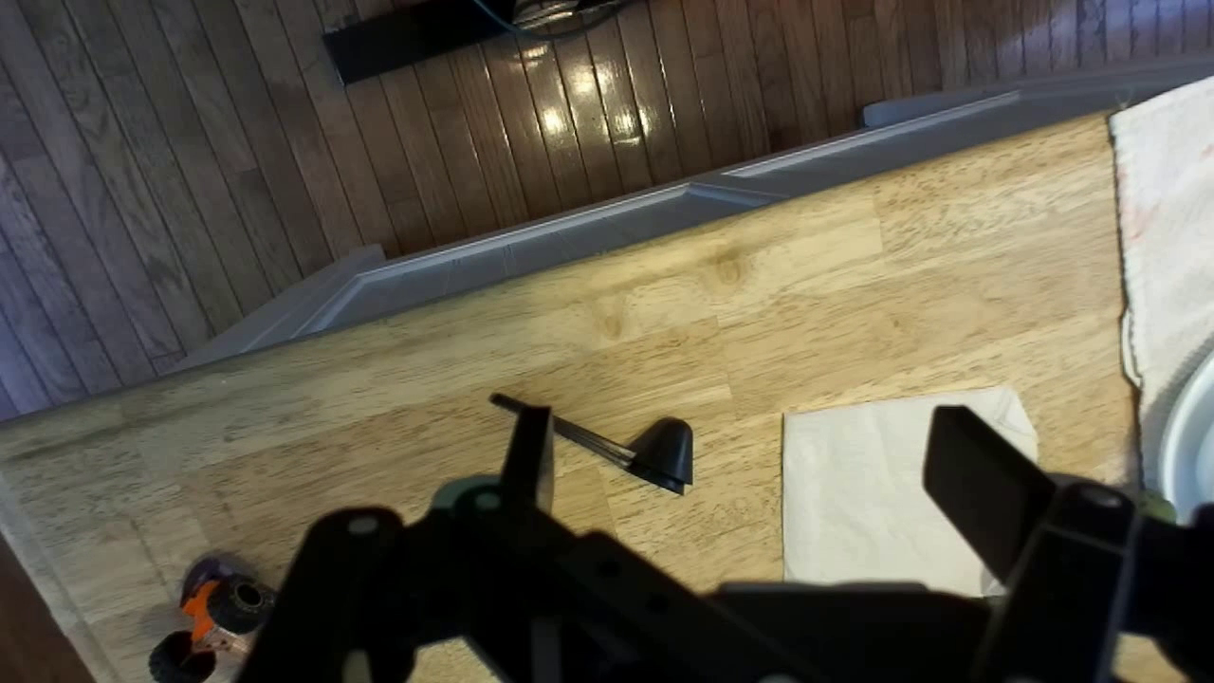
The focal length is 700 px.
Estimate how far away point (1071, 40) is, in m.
1.32
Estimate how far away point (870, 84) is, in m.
1.27
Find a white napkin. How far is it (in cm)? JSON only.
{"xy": [1165, 126], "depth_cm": 38.0}
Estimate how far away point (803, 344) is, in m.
0.38
